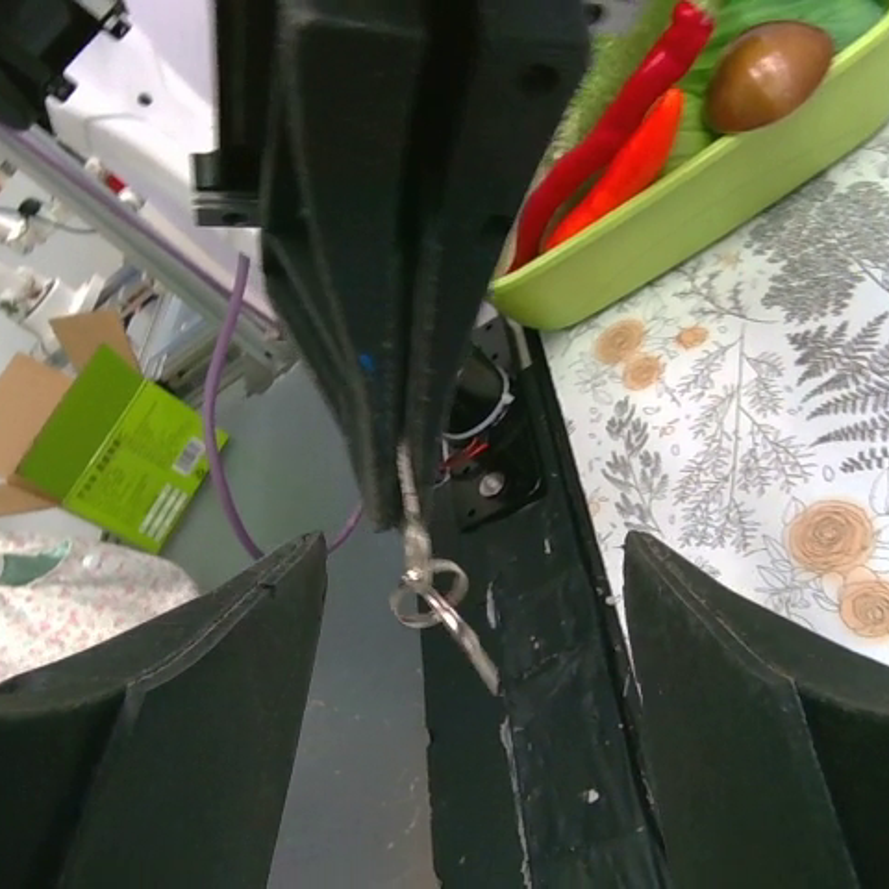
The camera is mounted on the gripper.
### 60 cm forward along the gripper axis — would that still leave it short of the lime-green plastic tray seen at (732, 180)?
Nope

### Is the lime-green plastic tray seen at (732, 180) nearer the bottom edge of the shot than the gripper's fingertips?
Nope

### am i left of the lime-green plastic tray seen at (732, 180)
Yep

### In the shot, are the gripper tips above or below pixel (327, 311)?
Below

